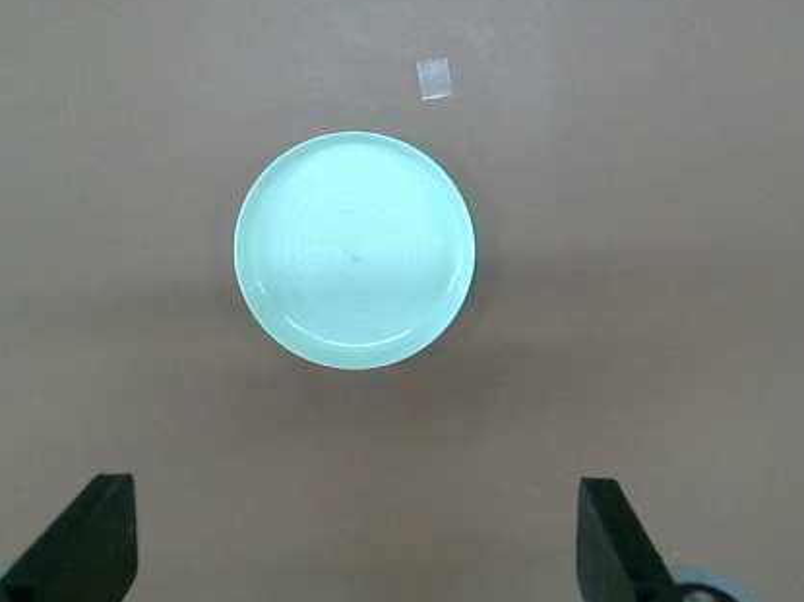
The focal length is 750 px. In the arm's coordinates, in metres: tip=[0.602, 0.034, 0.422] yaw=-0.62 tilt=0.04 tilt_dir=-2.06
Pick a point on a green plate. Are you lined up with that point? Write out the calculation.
Green plate: at (355, 231)
Going straight down, the gripper lands at: (391, 222)
Error right in the picture ≈ -0.028 m
Error up in the picture ≈ -0.007 m
Picture right, in the arm's axes = (cos(yaw), sin(yaw)) = (cos(-0.62), sin(-0.62)) = (0.814, -0.581)
Picture up, in the arm's axes = (-sin(yaw), cos(yaw)) = (0.581, 0.814)
Move = error right × picture right + error up × picture up = -0.028 × (0.814, -0.581) + (-0.007) × (0.581, 0.814) = (-0.027, 0.011) m
Target = tip + move = (0.602, 0.034) + (-0.027, 0.011) = (0.575, 0.045) m
Length of the move = √((-0.027)² + 0.011²) = 0.029 m
Lined up (within 0.02 m)? 0.029 ≥ 0.02, so no
